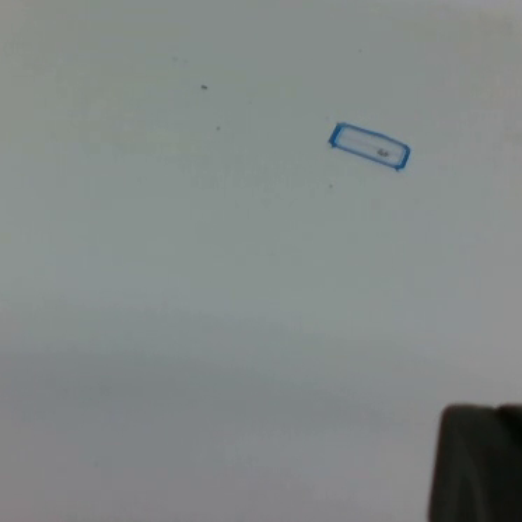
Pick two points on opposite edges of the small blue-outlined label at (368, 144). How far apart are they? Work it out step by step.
Real size ≈ 3.8 cm
Edge pixels: (332, 131), (408, 159)
Size in the image = √((408 - 332)² + (159 - 131)²) = 81 px
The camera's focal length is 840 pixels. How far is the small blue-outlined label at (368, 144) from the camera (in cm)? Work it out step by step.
Depth = focal length × real size / size in the image = 840 × 3.8 / 81 = 39.4 cm
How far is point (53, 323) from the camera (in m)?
0.293
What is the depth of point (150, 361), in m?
0.291
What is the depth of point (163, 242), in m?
0.334
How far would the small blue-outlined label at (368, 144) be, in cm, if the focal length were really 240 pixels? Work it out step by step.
Depth = focal length × real size / size in the image = 240 × 3.8 / 81 = 11.3 cm
